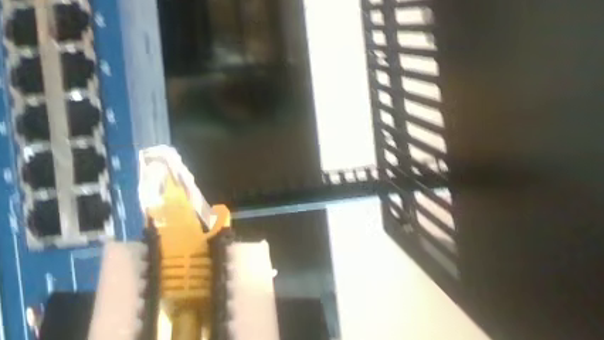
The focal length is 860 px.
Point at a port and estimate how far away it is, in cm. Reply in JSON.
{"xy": [94, 211], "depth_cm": 25.3}
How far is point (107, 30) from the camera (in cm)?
25.0
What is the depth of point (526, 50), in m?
0.36
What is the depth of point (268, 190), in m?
0.97
